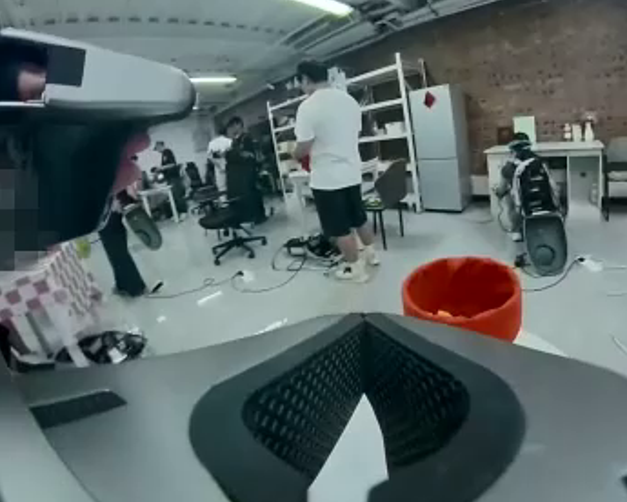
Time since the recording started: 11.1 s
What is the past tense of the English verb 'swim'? Swam
how far is it point (166, 290) to the red container @ (464, 293) around 2.58 meters
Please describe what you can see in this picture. A dark gripper is in the foreground of a bright workshop-like room, with an orange-red bin, a person in a white shirt and black shorts, shelves, a fridge, chairs and other people further back.
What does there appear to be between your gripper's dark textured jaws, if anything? A white, pointed piece
Taking 1.6 meters as the threshold, is point (507, 131) beyond it from the camera? yes
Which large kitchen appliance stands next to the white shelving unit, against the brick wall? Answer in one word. Refrigerator
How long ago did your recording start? Your recording started 11.1 seconds ago.
is the white shirt @ (331, 168) closer than 1.2 meters to the camera no
